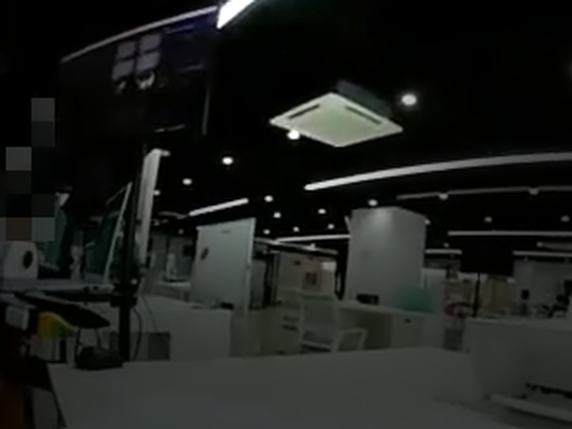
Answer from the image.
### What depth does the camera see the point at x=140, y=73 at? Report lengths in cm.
103.5 cm.

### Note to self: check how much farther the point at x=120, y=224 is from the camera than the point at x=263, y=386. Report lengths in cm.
25.6 cm.

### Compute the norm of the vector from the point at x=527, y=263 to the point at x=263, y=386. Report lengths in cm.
523.0 cm.

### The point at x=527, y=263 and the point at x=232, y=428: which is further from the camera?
The point at x=527, y=263.

